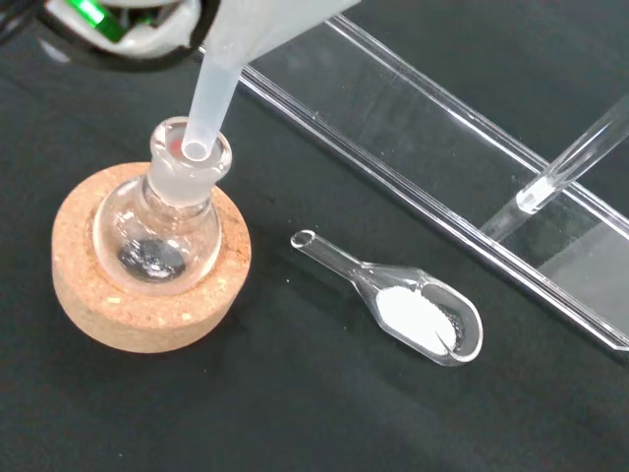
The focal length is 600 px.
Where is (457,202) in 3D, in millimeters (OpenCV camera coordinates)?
(85, -21, 364)

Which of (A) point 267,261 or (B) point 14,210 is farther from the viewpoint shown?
(A) point 267,261

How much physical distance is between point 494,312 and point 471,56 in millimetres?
213

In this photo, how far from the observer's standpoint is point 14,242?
0.842 feet

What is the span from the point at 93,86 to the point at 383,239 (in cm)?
17.3

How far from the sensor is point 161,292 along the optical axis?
0.238 metres

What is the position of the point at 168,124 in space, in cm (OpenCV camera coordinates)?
(-5.0, -3.8, 20.2)

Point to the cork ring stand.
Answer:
(147, 305)

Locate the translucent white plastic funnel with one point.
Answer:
(221, 74)

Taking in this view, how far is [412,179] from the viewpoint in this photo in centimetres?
36.0

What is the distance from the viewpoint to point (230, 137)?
12.97 inches

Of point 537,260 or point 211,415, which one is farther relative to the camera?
point 537,260

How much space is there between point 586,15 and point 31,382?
1.775 ft

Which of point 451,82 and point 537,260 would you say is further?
point 451,82

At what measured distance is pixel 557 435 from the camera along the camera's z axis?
1.012 ft

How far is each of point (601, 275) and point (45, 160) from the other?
1.057ft

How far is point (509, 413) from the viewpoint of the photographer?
30.5 cm

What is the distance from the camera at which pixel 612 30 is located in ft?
1.820

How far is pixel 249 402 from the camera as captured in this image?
10.19 inches
